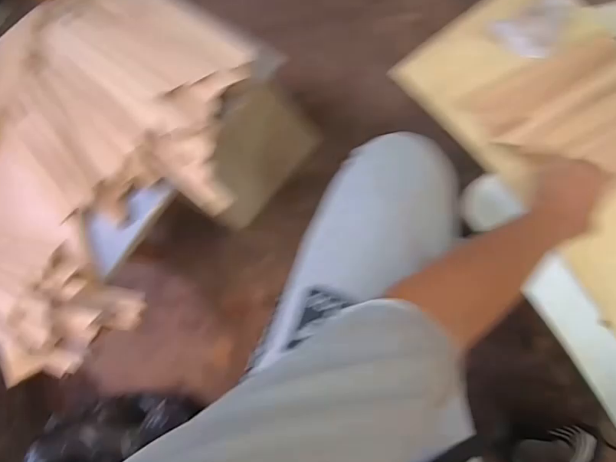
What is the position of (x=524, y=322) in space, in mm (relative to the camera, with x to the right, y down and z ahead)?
(454, 176, 897)

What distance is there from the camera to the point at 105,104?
628mm

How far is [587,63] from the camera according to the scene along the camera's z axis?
556 millimetres

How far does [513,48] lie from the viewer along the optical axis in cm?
57.7

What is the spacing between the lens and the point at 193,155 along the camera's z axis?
608 mm

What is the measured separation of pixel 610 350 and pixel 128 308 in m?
0.645

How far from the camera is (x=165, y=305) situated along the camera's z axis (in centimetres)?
113.0

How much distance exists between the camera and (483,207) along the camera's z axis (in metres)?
0.577

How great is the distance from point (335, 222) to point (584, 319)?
1.154 ft

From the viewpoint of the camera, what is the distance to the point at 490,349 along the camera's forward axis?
886 millimetres

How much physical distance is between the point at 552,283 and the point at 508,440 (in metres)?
0.473

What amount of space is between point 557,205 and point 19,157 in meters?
0.790

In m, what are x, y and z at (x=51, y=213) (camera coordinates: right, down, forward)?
(-0.398, -0.044, 0.661)

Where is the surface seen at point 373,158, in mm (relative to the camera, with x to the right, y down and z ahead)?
(71, -80, 507)

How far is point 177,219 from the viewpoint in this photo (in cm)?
116.3

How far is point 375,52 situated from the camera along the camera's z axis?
1.234 metres
